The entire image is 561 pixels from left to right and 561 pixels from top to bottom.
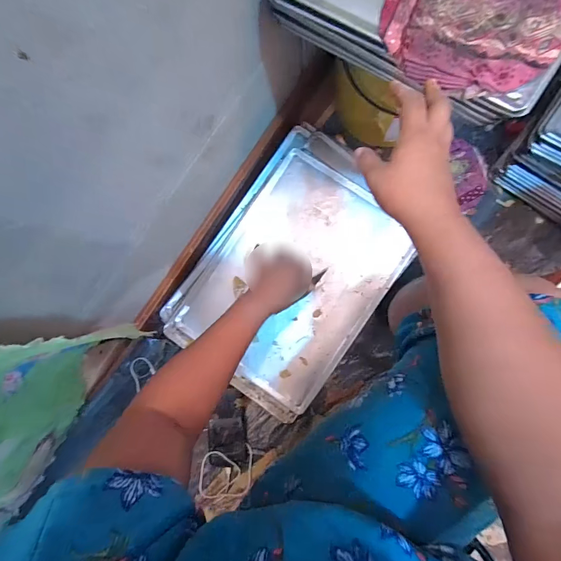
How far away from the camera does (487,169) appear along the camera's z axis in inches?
28.81

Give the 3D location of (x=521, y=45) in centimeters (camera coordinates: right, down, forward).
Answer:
(23.8, -23.2, 32.6)

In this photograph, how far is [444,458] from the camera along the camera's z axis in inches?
10.77

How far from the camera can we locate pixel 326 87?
74.9 cm

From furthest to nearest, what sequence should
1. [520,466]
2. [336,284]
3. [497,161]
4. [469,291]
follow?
[497,161]
[336,284]
[469,291]
[520,466]

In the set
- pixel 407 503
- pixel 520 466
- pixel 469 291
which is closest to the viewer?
pixel 520 466

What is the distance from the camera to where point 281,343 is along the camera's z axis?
68.1 centimetres

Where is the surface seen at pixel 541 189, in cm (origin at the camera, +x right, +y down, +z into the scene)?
(53.5, -18.7, 67.6)

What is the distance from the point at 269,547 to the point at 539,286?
299 millimetres

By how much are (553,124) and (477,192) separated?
0.576 ft

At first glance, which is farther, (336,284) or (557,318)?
(336,284)

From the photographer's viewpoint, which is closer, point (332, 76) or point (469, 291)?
point (469, 291)

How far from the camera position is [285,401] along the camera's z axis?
26.42 inches

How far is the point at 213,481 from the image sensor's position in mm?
741

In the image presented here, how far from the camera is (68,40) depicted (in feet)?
0.871

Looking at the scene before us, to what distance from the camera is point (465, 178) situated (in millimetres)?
739

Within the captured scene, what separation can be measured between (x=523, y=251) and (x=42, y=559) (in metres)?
0.881

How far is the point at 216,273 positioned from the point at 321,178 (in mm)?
296

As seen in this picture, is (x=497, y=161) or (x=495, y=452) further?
(x=497, y=161)

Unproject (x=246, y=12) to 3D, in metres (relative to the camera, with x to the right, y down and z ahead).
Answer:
(-0.044, -0.345, 0.423)

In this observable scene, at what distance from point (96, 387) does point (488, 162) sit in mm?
1044

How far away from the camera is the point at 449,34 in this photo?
335 mm

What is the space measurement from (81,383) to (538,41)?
722 millimetres
